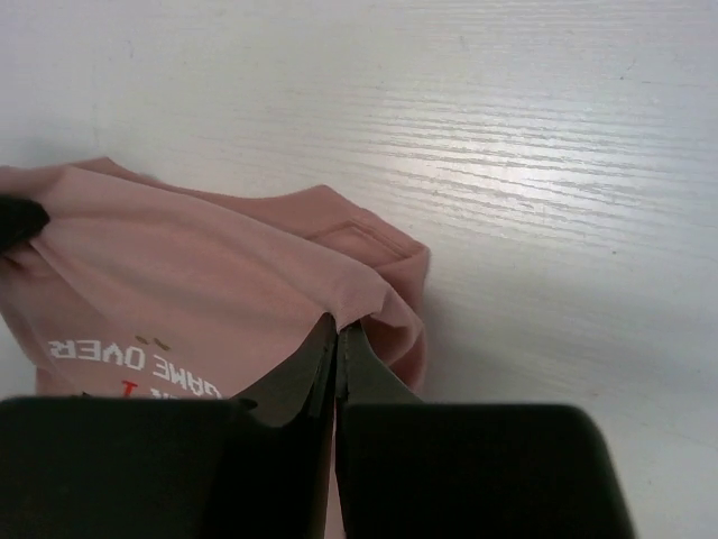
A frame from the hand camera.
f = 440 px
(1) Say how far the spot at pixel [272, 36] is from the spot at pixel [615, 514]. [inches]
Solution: around 10.6 inches
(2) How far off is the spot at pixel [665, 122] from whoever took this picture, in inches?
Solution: around 7.3 inches
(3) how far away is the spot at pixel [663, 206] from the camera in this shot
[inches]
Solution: around 7.5 inches
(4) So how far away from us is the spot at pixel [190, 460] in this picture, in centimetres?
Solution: around 3.1 centimetres
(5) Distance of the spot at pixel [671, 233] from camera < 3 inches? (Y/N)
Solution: N
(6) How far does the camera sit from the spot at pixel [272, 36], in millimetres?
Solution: around 242 millimetres
